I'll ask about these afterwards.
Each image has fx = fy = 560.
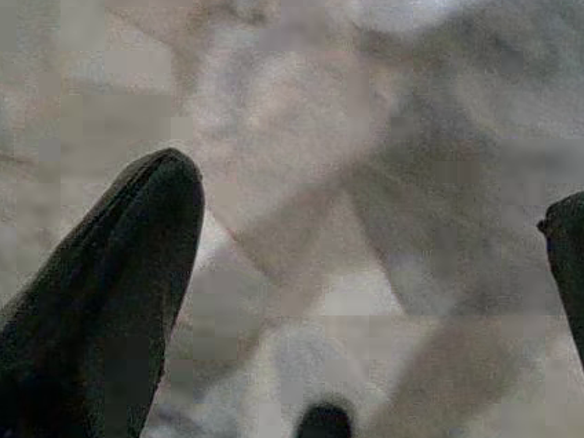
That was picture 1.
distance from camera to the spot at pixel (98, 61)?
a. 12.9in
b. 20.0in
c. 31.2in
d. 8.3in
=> c
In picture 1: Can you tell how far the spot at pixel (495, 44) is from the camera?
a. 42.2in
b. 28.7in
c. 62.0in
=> b
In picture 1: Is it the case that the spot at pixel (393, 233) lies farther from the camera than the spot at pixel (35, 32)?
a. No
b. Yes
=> a
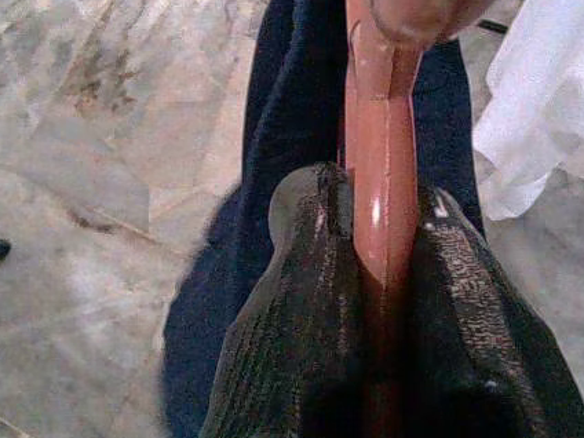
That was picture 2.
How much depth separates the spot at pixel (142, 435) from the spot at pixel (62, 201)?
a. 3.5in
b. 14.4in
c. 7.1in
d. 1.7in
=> c
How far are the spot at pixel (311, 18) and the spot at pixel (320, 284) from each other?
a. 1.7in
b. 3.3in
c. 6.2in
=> b
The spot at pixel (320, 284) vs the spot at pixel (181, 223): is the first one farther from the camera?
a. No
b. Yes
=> a
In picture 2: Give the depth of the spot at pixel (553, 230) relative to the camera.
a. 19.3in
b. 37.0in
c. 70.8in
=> b
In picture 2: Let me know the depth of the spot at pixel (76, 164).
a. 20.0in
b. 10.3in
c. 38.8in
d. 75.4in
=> c
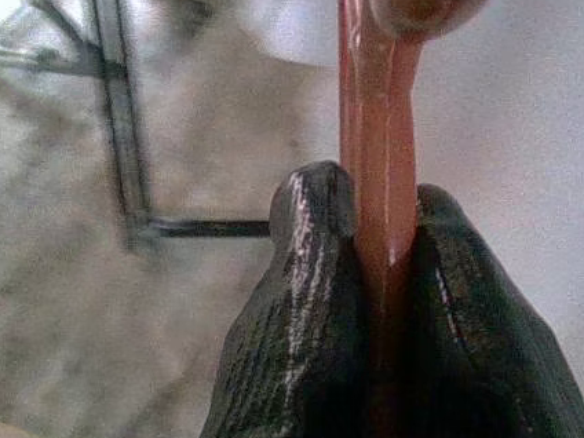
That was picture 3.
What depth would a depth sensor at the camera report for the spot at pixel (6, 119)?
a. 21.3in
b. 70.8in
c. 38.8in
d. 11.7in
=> c
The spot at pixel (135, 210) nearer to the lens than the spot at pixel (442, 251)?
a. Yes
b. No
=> b
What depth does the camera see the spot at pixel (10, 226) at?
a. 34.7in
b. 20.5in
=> a
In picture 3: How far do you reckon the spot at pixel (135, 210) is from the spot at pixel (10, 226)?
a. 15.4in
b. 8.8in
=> b
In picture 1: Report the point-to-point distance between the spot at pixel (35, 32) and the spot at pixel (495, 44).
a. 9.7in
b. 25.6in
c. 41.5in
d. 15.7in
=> b
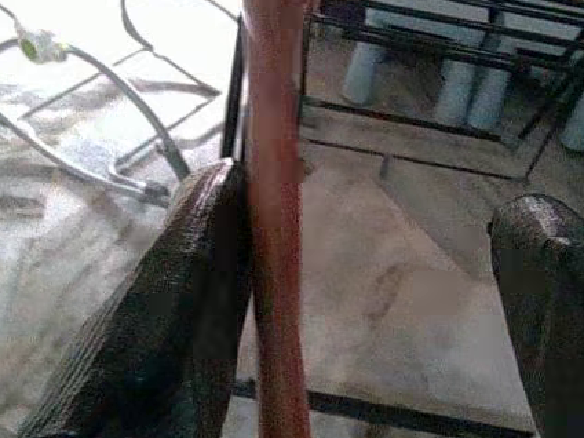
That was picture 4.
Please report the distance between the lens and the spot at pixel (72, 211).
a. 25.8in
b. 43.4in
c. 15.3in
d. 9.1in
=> b
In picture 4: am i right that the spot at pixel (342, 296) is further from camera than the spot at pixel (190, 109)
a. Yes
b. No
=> b
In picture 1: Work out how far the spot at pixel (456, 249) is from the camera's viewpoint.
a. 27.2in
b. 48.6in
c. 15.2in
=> a
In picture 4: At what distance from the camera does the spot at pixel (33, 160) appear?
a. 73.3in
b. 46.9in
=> b
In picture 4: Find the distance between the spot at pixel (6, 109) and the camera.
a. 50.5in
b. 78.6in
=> a
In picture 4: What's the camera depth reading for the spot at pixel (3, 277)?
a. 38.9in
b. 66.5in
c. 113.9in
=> a
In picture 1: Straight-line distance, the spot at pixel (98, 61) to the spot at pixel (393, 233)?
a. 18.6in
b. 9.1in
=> a
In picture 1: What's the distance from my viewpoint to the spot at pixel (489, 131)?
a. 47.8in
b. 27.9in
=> b
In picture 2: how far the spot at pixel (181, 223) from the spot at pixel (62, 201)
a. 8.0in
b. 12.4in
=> a
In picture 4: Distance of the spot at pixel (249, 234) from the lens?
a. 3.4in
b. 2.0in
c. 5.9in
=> a
